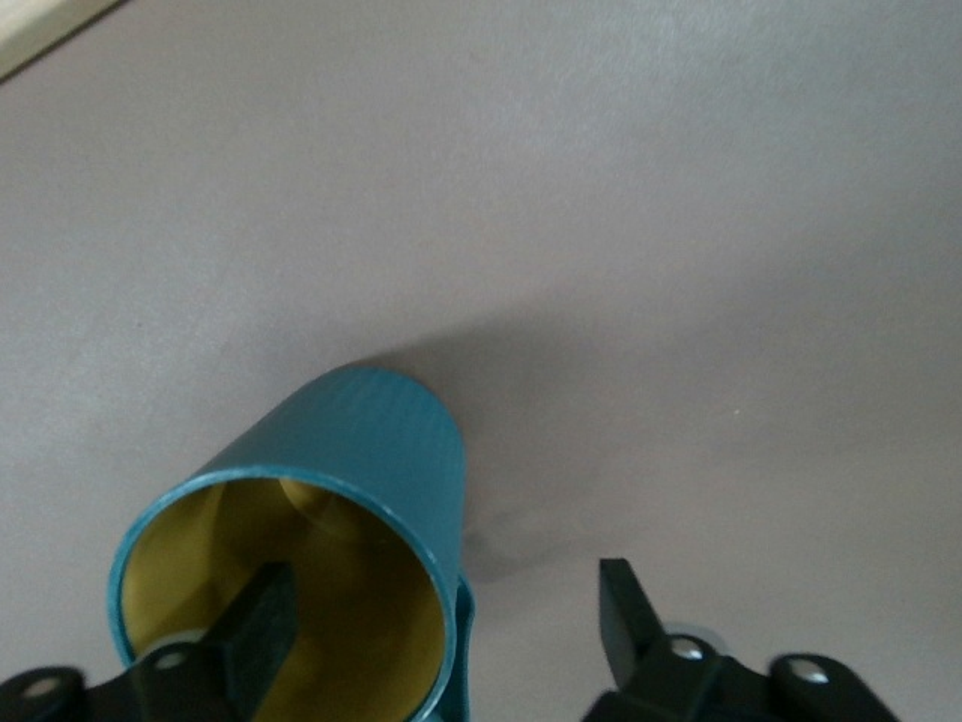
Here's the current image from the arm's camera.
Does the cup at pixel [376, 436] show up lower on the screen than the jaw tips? No
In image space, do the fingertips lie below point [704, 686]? No
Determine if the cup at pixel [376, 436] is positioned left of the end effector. Yes
